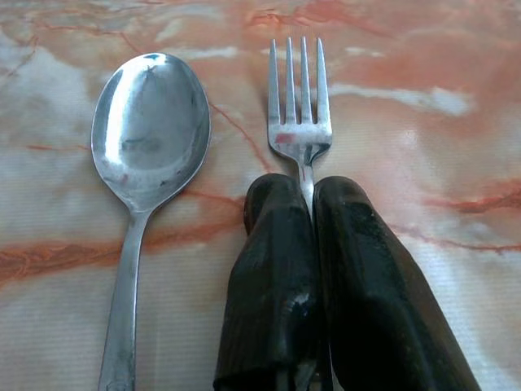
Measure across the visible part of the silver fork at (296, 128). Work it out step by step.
Physical span ~ 2.3 cm
Edges: (268, 128), (330, 128)
Span in the image = 330 - 268 = 62 px
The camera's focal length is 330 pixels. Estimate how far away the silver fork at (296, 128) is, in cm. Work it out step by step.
Depth = focal length * physical span / span in the image = 330 * 2.3 / 62 = 12.2 cm
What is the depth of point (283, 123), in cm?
12.6
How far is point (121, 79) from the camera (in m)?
0.128
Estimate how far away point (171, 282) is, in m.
0.095
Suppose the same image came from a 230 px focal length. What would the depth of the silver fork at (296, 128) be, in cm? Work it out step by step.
Depth = focal length * physical span / span in the image = 230 * 2.3 / 62 = 8.5 cm
